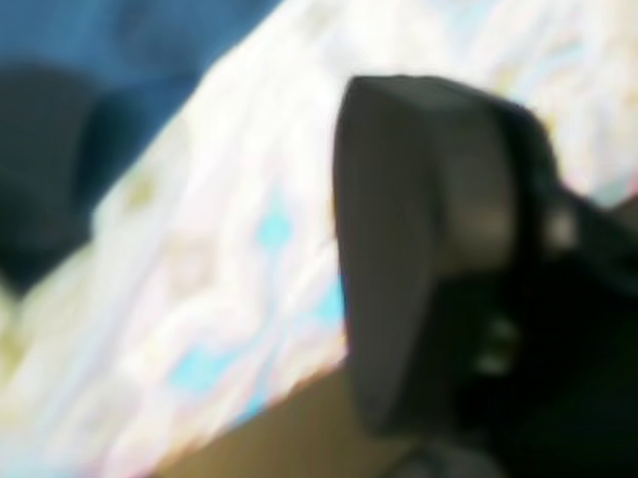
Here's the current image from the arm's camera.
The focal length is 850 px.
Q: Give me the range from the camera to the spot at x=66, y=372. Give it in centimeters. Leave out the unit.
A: 14.5
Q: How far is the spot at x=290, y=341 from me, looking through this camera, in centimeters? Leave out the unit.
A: 19.5
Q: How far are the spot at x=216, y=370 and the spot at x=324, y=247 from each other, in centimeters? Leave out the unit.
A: 3.8
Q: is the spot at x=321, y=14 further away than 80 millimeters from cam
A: Yes
